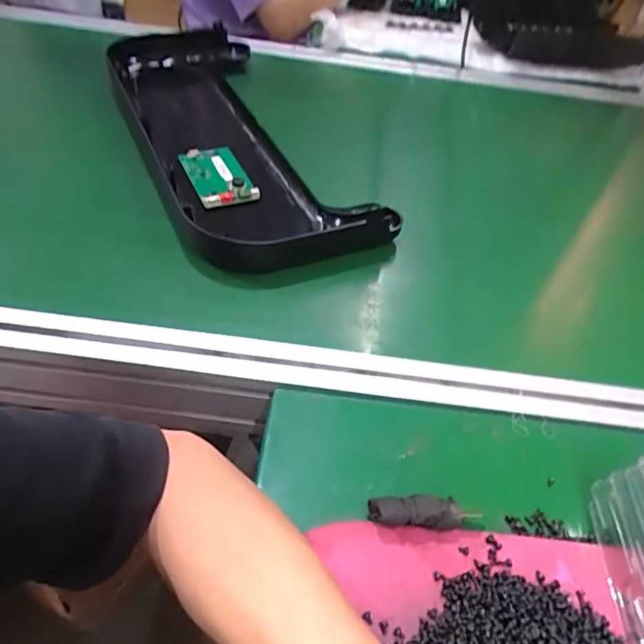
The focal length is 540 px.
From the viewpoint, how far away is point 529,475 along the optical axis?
37.8 cm

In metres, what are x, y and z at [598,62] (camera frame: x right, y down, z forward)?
(0.441, -0.414, 0.855)

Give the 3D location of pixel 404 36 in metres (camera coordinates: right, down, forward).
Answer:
(0.130, -0.451, 0.849)

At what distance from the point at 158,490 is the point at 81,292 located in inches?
17.94

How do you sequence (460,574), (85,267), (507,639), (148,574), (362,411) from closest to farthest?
(507,639), (460,574), (362,411), (85,267), (148,574)

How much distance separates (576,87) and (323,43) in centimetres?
40.8

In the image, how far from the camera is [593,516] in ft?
1.176

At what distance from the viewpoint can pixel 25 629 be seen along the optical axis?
889 mm

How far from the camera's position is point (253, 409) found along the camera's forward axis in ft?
1.468

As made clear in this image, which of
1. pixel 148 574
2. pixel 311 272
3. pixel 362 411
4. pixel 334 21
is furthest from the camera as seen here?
pixel 148 574

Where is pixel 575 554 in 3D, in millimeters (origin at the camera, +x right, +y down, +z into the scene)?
(160, 147, 338)

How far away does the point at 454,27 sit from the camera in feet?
2.943

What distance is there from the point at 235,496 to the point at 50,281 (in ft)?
1.654

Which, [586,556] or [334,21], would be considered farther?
[334,21]

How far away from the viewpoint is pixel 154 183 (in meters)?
0.541

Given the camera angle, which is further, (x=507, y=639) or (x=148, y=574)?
(x=148, y=574)

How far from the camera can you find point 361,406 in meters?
0.406

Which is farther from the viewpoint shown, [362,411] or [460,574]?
[362,411]

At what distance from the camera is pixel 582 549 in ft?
1.122

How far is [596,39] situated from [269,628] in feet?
3.206

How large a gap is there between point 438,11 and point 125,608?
1.212 meters

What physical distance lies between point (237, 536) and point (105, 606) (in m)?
0.812

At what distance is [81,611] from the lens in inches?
36.07
